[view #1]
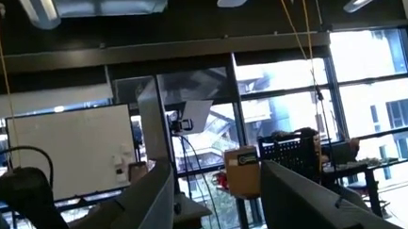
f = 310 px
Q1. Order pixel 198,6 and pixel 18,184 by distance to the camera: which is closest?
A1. pixel 18,184

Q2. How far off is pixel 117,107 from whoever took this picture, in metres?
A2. 3.1

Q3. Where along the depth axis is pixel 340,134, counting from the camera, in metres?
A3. 4.4

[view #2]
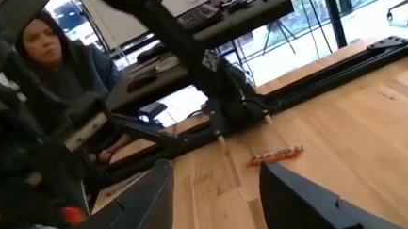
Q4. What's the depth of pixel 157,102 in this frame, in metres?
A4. 1.2

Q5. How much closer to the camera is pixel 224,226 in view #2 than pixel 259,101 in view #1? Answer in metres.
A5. 3.6

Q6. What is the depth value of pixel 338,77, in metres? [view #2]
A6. 0.6

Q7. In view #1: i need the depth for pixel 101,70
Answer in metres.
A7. 3.4

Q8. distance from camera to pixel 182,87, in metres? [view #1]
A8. 3.7

